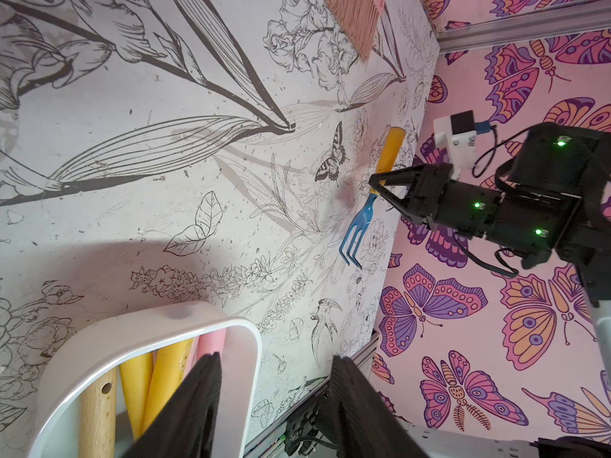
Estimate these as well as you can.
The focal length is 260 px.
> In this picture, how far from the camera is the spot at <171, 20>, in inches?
about 6.8 in
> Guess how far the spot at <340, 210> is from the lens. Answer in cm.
about 42.4 cm
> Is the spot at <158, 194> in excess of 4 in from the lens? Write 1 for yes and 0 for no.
1
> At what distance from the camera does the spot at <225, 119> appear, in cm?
about 22.4 cm
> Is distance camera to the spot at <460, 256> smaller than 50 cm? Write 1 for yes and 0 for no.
0
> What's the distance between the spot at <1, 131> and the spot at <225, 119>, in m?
about 0.145 m
